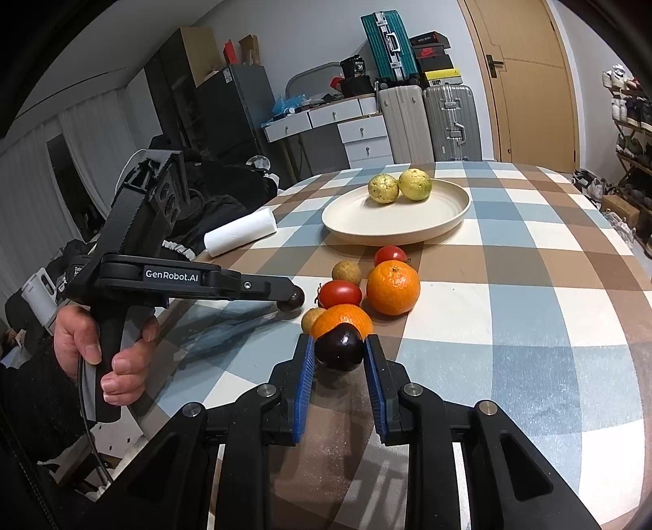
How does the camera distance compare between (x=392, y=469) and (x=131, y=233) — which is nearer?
(x=392, y=469)

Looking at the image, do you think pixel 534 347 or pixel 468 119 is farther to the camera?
pixel 468 119

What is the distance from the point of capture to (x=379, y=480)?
3.83 inches

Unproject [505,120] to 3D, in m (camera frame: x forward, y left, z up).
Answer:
(1.405, -1.395, 1.352)

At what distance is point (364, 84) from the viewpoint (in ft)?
4.431

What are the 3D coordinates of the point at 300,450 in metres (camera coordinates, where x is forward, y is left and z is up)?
(0.121, 0.022, -0.097)

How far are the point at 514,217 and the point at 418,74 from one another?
1.667 meters

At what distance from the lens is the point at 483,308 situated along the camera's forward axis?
0.548ft

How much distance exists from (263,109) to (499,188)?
2249 mm

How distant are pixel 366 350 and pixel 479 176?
452 millimetres

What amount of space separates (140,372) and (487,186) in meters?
0.509

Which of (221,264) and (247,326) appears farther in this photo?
(221,264)

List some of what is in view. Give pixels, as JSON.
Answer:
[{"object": "wooden door", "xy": [526, 78]}]

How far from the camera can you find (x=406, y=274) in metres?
0.174

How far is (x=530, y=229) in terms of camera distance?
22.5 centimetres

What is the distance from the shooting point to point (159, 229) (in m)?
0.164

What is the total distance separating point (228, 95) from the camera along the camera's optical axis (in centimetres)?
154.1

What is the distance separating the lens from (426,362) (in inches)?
5.84
